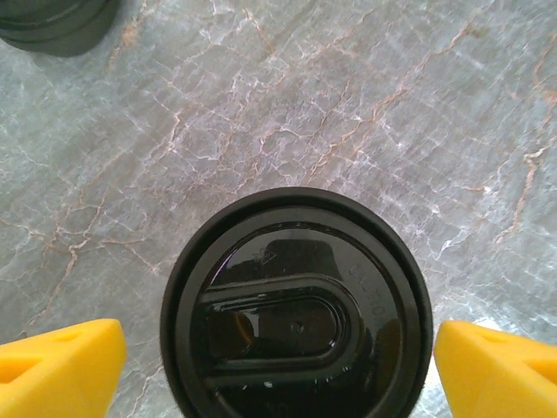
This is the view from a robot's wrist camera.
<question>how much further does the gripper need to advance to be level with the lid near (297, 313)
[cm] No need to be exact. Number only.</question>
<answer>1</answer>
